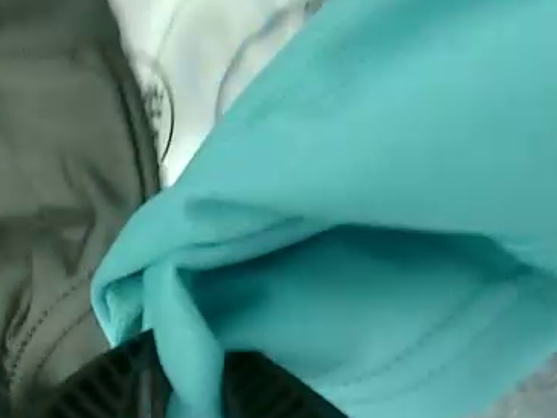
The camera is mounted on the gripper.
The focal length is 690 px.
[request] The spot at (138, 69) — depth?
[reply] 160 mm
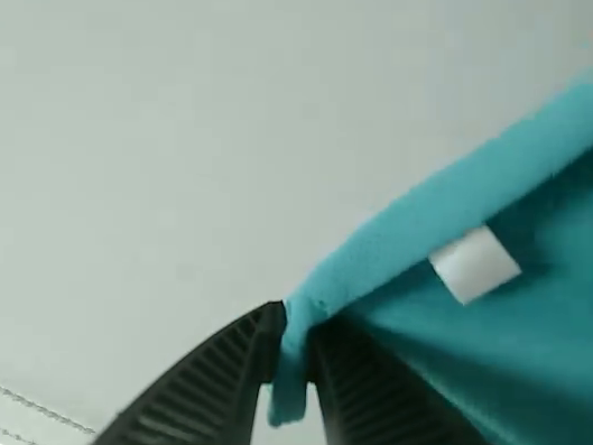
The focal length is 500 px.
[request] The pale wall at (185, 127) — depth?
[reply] 412 mm
